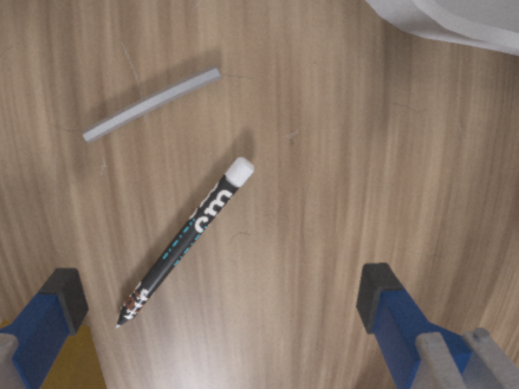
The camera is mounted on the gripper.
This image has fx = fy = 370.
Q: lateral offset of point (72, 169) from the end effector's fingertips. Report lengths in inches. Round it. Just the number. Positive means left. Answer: 2
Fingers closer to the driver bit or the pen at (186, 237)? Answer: pen
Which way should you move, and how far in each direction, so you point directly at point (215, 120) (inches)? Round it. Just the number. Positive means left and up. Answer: 0, 2
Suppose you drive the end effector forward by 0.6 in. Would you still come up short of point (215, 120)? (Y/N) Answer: Y
